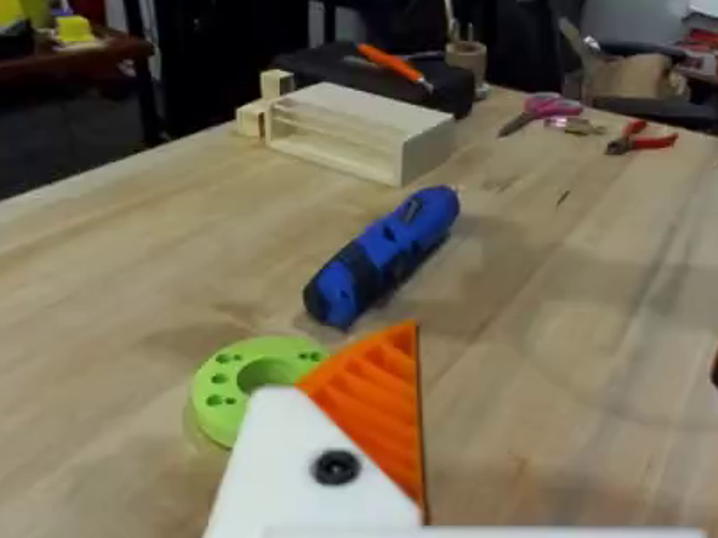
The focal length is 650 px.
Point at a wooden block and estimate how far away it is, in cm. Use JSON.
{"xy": [376, 138], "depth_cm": 67.1}
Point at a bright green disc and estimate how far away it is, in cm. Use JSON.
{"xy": [257, 362], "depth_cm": 40.2}
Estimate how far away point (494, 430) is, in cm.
39.6
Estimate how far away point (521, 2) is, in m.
1.719
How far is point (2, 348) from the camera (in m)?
0.425
